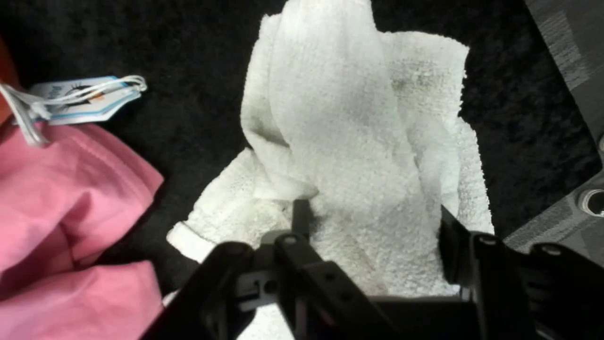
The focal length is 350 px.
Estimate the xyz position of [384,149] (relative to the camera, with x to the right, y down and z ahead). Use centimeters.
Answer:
(3.6, -1.0, 15.6)

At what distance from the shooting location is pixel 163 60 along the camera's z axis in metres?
0.183

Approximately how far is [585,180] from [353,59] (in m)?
0.177

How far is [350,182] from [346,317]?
84mm

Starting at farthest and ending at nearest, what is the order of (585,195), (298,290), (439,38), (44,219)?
(585,195)
(439,38)
(44,219)
(298,290)

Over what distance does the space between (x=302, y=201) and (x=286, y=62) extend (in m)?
0.066

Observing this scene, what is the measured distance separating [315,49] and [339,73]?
0.051 ft

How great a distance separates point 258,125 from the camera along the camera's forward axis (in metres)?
0.181

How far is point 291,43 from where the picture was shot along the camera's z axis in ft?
0.527

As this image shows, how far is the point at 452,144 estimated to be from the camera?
0.558 ft

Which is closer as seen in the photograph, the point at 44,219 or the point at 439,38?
the point at 44,219

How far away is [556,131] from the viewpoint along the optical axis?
208 millimetres

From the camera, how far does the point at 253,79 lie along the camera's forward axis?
18.0 cm

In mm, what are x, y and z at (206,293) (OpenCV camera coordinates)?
(-26, 33, 94)

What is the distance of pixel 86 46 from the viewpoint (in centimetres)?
17.8

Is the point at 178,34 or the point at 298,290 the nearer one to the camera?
the point at 298,290

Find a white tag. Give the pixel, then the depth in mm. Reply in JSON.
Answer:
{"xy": [85, 101], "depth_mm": 166}

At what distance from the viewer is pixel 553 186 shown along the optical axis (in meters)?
0.219
